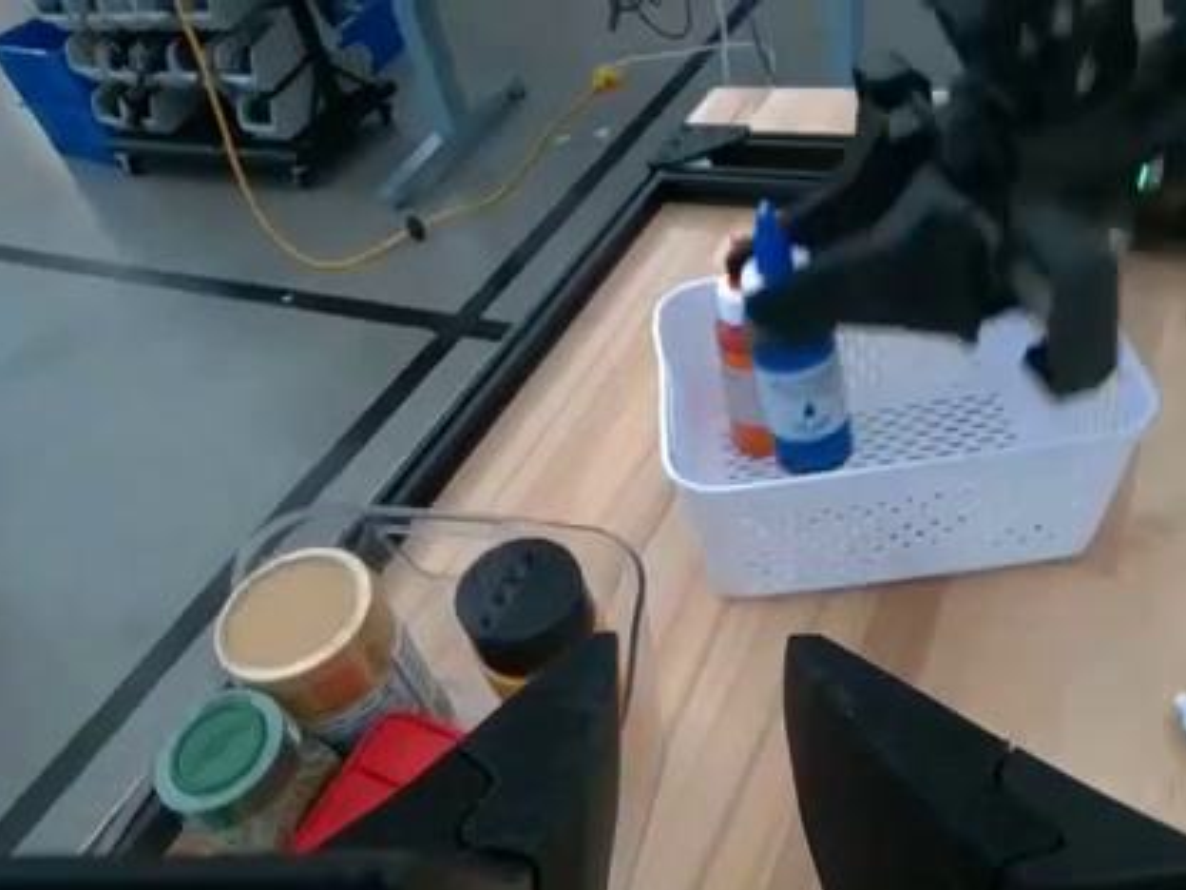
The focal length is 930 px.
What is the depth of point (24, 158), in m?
3.398
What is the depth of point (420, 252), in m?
2.417
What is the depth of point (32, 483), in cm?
205.4
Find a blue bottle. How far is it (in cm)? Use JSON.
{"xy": [796, 360], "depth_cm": 36.3}
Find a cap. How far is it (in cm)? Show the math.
Pixel: (523, 597)
Opposite edges: (470, 635), (580, 575)
Span in the image = √((580 - 470)² + (635 - 575)²) = 125 px
Actual span ≈ 4.1 cm
Depth = focal length × actual span / span in the image = 930 × 4.1 / 125 = 30.5 cm
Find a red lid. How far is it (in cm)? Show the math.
Pixel: (409, 740)
Opposite edges: (292, 839), (431, 720)
Span in the image = √((431 - 292)² + (839 - 720)²) = 183 px
Actual span ≈ 5.7 cm
Depth = focal length × actual span / span in the image = 930 × 5.7 / 183 = 29.0 cm
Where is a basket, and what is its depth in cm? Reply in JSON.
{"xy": [973, 486], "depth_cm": 36.4}
